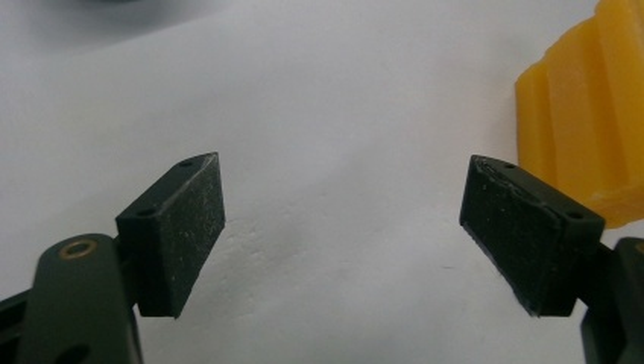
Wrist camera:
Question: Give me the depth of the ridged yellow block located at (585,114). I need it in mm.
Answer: 151

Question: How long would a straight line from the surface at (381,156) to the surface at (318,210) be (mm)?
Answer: 46

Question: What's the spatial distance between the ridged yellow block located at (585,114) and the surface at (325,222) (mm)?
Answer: 130

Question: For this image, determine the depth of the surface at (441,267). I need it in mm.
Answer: 153

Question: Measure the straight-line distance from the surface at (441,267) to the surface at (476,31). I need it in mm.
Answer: 176

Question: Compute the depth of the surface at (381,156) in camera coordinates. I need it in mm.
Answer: 173

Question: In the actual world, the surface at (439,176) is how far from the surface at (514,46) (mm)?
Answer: 133

